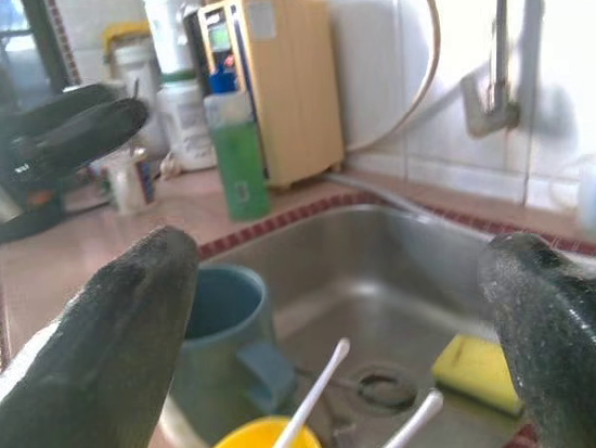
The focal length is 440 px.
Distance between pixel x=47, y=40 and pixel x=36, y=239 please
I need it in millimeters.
About 597 mm

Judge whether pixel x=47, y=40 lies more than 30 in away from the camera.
Yep

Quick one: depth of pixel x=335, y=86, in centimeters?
About 71.0 cm

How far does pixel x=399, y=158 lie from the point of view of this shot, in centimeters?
About 68.2 cm

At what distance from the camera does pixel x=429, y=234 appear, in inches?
About 21.9 in

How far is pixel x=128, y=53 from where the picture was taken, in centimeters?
About 102.0 cm

